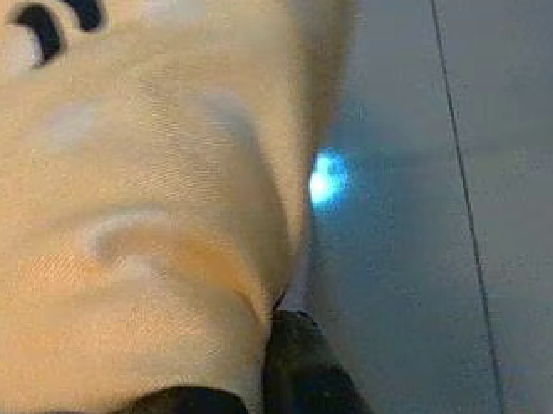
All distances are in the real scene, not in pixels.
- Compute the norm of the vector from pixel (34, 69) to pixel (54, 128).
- 0.8 in.
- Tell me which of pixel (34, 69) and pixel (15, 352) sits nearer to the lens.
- Pixel (15, 352).
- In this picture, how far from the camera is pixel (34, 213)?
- 3.4 in.
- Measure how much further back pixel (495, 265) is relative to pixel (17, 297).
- 22.5 in.
